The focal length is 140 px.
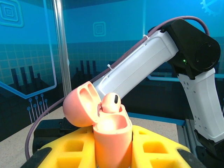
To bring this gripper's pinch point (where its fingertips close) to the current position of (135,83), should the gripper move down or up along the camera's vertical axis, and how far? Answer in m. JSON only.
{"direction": "up", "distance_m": 0.035}

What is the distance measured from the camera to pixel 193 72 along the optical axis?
273 millimetres

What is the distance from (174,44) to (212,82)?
0.130 m

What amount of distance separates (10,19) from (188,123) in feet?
3.108

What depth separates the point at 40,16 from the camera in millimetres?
709

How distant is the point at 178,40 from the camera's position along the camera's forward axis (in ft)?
0.788

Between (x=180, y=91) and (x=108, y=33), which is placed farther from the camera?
(x=108, y=33)

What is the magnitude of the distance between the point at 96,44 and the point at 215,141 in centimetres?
67.6

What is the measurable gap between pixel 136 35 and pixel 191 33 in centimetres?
47.8

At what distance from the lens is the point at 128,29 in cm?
69.7

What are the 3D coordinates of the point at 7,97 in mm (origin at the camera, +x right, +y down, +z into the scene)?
(-459, 61, 590)

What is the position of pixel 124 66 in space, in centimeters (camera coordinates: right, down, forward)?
(2.4, -3.2, 25.5)

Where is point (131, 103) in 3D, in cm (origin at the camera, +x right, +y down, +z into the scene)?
(11.4, 11.5, 79.9)

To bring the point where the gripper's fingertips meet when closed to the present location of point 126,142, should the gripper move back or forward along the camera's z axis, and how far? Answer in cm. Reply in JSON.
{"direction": "back", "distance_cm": 2.5}

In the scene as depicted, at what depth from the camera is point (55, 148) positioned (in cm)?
6.6

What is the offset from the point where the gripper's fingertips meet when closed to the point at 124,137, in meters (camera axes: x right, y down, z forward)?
(0.005, -0.008, -0.026)

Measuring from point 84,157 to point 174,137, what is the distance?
61.2 centimetres

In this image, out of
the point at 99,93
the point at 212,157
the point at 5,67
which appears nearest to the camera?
the point at 99,93

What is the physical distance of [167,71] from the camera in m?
0.684

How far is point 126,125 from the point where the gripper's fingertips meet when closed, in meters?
0.022

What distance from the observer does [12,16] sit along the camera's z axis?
1.923 ft

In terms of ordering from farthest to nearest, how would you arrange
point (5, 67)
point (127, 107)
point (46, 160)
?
point (127, 107)
point (5, 67)
point (46, 160)

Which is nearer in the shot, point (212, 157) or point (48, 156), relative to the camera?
point (48, 156)

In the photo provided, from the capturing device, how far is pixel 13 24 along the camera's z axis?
59.2 cm

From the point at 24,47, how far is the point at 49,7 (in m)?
0.283

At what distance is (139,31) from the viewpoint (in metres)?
0.680

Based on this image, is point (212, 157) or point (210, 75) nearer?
point (210, 75)
